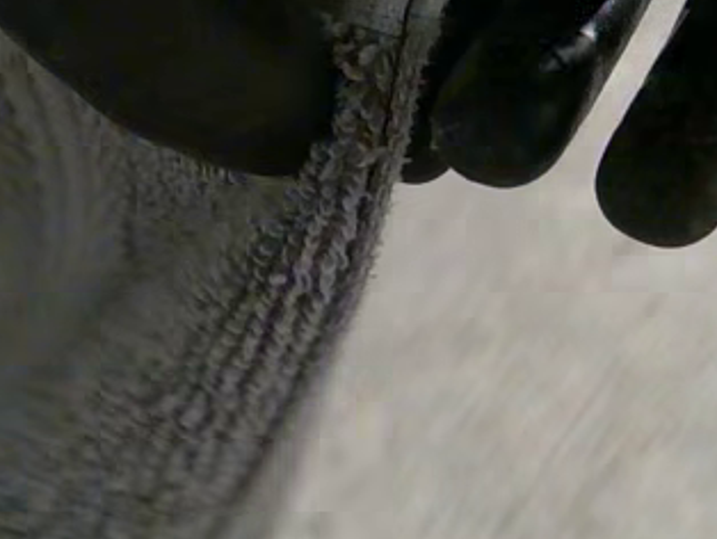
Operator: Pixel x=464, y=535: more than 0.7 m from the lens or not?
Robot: no
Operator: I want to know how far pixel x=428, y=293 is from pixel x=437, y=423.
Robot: That's roughly 0.090 m.
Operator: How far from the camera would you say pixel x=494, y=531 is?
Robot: Its depth is about 0.528 m.
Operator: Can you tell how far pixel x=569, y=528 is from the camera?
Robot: It's about 0.531 m away.
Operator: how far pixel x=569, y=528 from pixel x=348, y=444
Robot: About 0.140 m.
